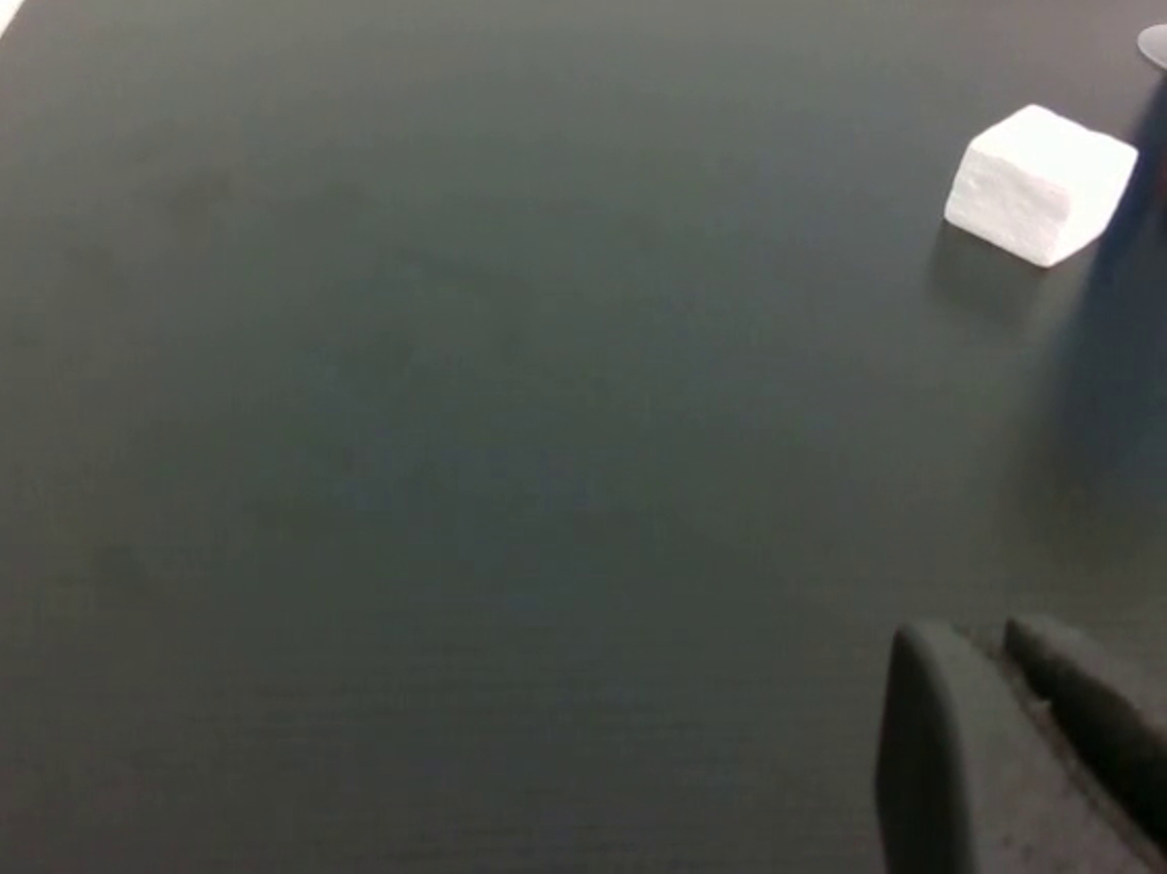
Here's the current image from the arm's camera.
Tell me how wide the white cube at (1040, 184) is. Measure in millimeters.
46 mm
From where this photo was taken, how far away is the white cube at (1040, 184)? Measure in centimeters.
35.2 cm
